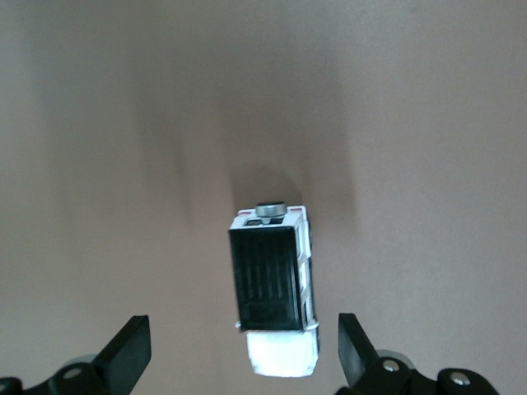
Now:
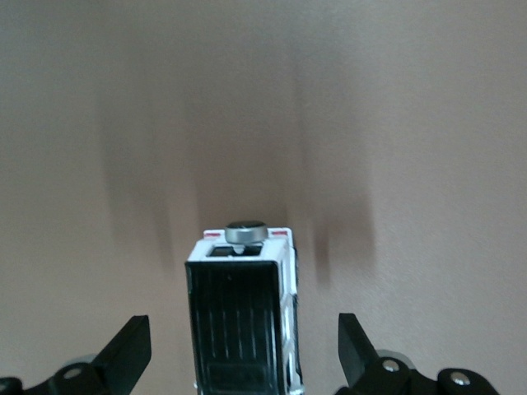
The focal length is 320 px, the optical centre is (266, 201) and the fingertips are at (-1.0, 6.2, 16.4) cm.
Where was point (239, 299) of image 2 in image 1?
[267, 254]
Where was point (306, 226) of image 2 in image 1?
[316, 204]
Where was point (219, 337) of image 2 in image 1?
[254, 283]
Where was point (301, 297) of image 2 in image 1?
[314, 260]
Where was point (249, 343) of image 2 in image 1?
[276, 287]
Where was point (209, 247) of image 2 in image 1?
[244, 220]
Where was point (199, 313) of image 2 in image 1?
[239, 265]
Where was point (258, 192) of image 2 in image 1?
[279, 179]
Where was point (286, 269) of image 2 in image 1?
[301, 235]
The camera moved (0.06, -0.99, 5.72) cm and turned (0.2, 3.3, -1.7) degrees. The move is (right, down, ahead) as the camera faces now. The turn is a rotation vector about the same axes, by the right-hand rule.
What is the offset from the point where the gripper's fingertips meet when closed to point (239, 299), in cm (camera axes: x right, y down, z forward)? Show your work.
Match in image 1: (267, 254)
Lens distortion: small
Without the rotation = (267, 254) rotated by (-0.2, -3.3, 1.7) degrees = (247, 255)
Disparity in y = 255 - 299 = -44 px
Pixels from centre = 255 - 201 = 54 px
Depth = (focal length × move down - pixels from centre × move ahead) / disparity = (320 × (-0.99) - 54 × 5.72) / (-44) = (-316.8 - 308.88) / (-44) = -625.68 / (-44) = 14.2 cm
Right of the camera = (x - centre x) × depth / focal length = (239 - 266) × 14.2 / 320 = -1.2 cm
Down from the camera = (y - centre y) × depth / focal length = (299 - 201) × 14.2 / 320 = 4.3 cm
Offset = (right, down, depth) - fingertips = (-1.2, 4.3, 14.2) - (-1.0, 6.2, 16.4) = (-0.2, -1.9, -2.2) cm
Between the fingers? no
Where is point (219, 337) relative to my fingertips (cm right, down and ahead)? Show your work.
Match in image 1: (254, 283)
Lens distortion: small
Without the rotation = (254, 283) rotated by (-0.2, -3.3, 1.7) degrees = (233, 284)
Disparity in y = 284 - 337 = -53 px
Pixels from centre = 284 - 201 = 83 px
Depth = (focal length × move down - pixels from centre × move ahead) / disparity = (320 × (-0.99) - 83 × 5.72) / (-53) = (-316.8 - 474.76) / (-53) = -791.56 / (-53) = 14.9 cm
Right of the camera = (x - centre x) × depth / focal length = (219 - 266) × 14.9 / 320 = -2.2 cm
Down from the camera = (y - centre y) × depth / focal length = (337 - 201) × 14.9 / 320 = 6.3 cm
Offset = (right, down, depth) - fingertips = (-2.2, 6.3, 14.9) - (-1.0, 6.2, 16.4) = (-1.2, 0.1, -1.5) cm
Between the fingers? yes
